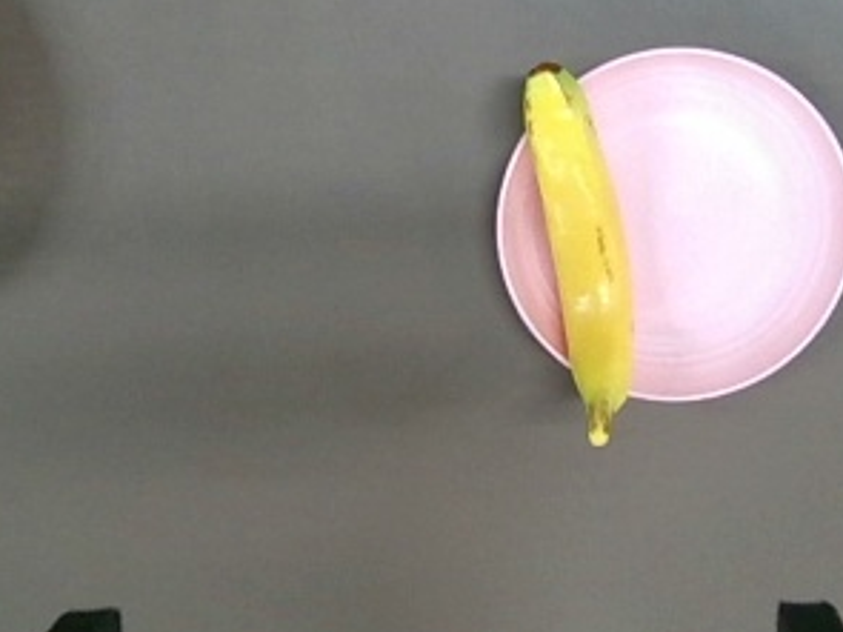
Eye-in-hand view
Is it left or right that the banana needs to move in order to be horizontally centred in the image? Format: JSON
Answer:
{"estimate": "left"}
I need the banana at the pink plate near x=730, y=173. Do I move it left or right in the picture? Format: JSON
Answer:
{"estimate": "right"}
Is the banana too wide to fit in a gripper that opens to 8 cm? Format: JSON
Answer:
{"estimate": false}
